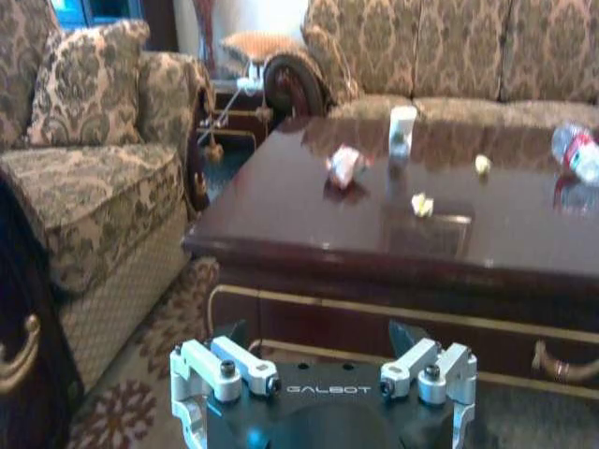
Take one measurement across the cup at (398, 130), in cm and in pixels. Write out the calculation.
Real span ≈ 5.7 cm
Edge pixels: (389, 130), (412, 132)
Span in the image = sqrt((412 - 389)^2 + (132 - 130)^2) = 23 px
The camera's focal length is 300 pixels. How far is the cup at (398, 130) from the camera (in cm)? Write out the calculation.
Distance from the camera = focal length * real span / span in the image = 300 * 5.7 / 23 = 74.3 cm
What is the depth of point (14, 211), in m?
0.599
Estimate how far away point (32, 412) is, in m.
0.669
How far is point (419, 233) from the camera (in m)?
0.504
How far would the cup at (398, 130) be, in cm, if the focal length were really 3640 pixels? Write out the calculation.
Distance from the camera = focal length * real span / span in the image = 3640 * 5.7 / 23 = 902.1 cm
